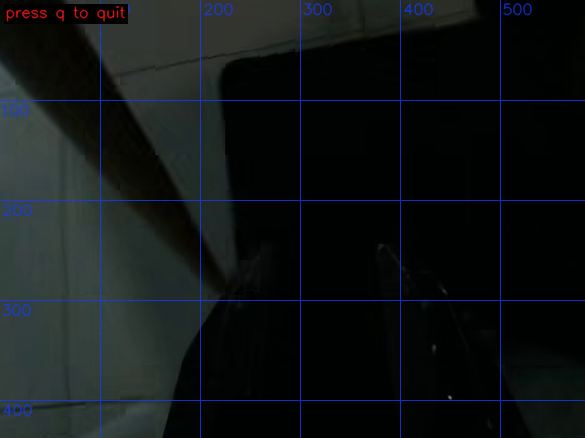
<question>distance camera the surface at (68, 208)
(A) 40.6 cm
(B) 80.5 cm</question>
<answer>(B) 80.5 cm</answer>
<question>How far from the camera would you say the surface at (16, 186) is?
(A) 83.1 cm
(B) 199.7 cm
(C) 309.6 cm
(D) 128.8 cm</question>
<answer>(A) 83.1 cm</answer>
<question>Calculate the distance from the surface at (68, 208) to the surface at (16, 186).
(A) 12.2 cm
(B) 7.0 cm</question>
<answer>(A) 12.2 cm</answer>
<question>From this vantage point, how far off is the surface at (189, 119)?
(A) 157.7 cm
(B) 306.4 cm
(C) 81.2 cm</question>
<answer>(C) 81.2 cm</answer>
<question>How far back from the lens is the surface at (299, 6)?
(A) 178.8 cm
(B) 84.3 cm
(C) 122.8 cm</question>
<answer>(B) 84.3 cm</answer>
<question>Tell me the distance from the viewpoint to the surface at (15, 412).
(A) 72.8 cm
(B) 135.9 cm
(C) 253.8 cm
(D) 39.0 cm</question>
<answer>(A) 72.8 cm</answer>
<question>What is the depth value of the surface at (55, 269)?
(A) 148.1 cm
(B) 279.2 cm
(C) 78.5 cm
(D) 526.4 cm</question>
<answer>(C) 78.5 cm</answer>
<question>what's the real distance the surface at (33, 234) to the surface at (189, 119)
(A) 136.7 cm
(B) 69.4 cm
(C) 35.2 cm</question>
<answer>(C) 35.2 cm</answer>
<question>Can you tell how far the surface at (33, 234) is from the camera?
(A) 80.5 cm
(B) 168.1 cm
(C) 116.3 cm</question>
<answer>(A) 80.5 cm</answer>
